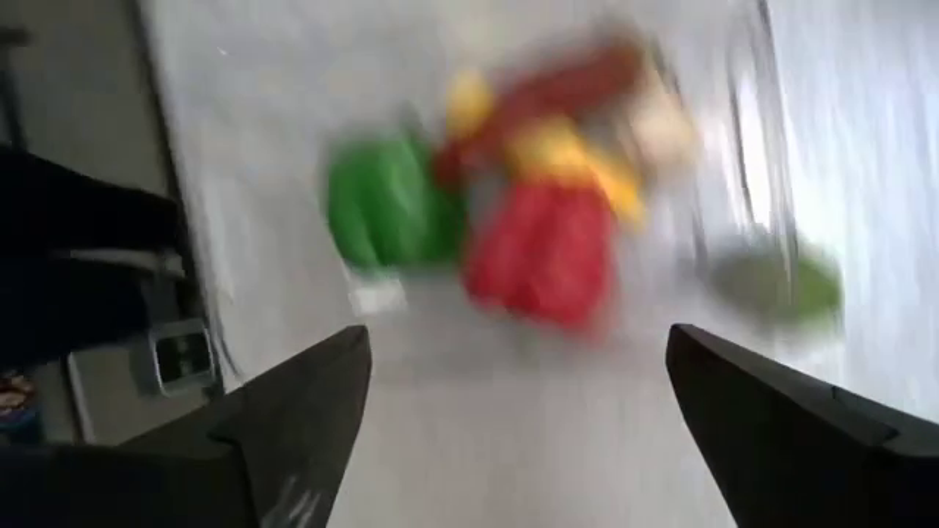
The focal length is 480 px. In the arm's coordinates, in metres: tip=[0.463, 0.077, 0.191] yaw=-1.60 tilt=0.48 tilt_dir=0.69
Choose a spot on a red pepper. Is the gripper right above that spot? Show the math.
Red pepper: pixel (543, 257)
Where the gripper would land: (573, 310)
Error right in the picture ≈ -0.012 m
Error up in the picture ≈ 0.023 m
Picture right, in the arm's axes = (cos(yaw), sin(yaw)) = (cos(-1.60), sin(-1.60)) = (-0.029, -1.000)
Picture up, in the arm's axes = (-sin(yaw), cos(yaw)) = (1.000, -0.029)
Move = error right × picture right + error up × picture up = -0.012 × (-0.029, -1.000) + 0.023 × (1.000, -0.029) = (0.023, 0.011) m
Target = tip + move = (0.463, 0.077) + (0.023, 0.011) = (0.486, 0.088) m
Distance to move = √(0.023² + 0.011²) = 0.025 m
Lined up (within 0.02 m)? 0.025 ≥ 0.02, so no
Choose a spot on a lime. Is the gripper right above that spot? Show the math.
Lime: pixel (771, 279)
Where the gripper would land: (573, 310)
Error right in the picture ≈ 0.094 m
Error up in the picture ≈ 0.013 m
Picture right, in the arm's axes = (cos(yaw), sin(yaw)) = (cos(-1.60), sin(-1.60)) = (-0.029, -1.000)
Picture up, in the arm's axes = (-sin(yaw), cos(yaw)) = (1.000, -0.029)
Move = error right × picture right + error up × picture up = 0.094 × (-0.029, -1.000) + 0.013 × (1.000, -0.029) = (0.010, -0.094) m
Target = tip + move = (0.463, 0.077) + (0.010, -0.094) = (0.473, -0.017) m
Distance to move = √(0.010² + (-0.094)²) = 0.095 m
Lined up (within 0.02 m)? 0.095 ≥ 0.02, so no
